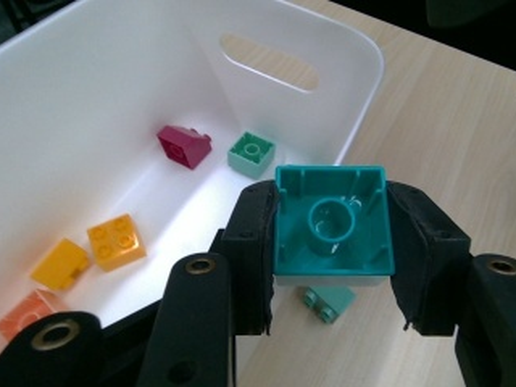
1. Splitting the photo down the middle, which half would be safe to throw away if the part of the white plastic bin at (118, 70) is needed, right or left?
right
2. After a vertical flip (top swapped with bottom), which half of the image would the part of the white plastic bin at (118, 70) be in, left or right?
left
3. With left and right reversed by mistake, which of the teal toy brick at (329, 300) or the teal square plastic brick at (250, 152) would be picked as 'the one on the right'?
the teal square plastic brick
4. Passing an item from the spot of the teal square plastic brick at (250, 152) to the spot of the teal toy brick at (329, 300), which image direction does it move: right or left?
right
